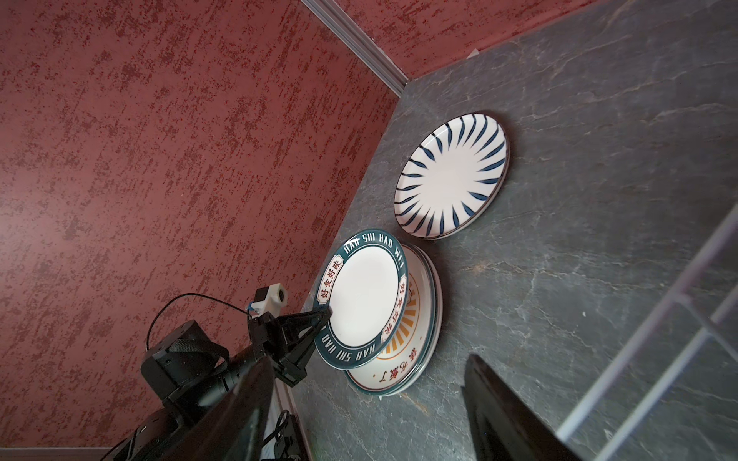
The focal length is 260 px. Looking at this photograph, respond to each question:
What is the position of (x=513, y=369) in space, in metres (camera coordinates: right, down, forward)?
(0.143, 0.131, 0.249)

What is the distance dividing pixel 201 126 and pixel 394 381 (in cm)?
55.6

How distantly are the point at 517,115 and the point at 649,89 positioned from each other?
127mm

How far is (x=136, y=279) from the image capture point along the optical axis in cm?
51.7

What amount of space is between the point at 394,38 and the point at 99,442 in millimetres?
1028

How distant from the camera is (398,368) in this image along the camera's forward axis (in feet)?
1.054

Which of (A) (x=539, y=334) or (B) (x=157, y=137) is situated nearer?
(A) (x=539, y=334)

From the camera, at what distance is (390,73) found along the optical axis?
0.678 metres

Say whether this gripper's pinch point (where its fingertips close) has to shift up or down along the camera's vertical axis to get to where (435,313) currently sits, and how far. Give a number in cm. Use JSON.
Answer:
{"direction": "down", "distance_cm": 4.6}

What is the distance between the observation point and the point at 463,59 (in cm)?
53.1

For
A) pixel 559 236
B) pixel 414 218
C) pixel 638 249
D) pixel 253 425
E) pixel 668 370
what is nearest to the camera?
pixel 253 425

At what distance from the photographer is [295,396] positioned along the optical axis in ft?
1.687

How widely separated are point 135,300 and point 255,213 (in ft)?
0.914

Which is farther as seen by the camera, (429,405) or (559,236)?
(429,405)

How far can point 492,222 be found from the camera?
12.81 inches

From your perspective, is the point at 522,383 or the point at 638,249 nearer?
the point at 638,249

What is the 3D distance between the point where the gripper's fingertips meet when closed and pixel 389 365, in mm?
276

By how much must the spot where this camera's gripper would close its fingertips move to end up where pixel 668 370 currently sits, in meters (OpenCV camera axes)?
(0.211, 0.044, 0.084)

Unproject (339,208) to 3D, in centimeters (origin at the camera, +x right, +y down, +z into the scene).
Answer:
(-6.7, -3.8, 70.1)

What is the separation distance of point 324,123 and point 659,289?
61.7 centimetres

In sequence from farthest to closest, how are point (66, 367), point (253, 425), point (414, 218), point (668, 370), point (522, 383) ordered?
point (66, 367) → point (414, 218) → point (522, 383) → point (668, 370) → point (253, 425)

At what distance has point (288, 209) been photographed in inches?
24.99

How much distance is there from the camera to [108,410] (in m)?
0.534

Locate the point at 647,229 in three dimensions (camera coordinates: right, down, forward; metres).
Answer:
(0.234, 0.004, 0.214)

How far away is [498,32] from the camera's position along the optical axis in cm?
45.3

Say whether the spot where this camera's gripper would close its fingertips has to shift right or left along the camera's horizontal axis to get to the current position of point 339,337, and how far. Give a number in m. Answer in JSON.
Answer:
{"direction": "left", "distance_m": 0.034}

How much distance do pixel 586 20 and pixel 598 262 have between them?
0.303 metres
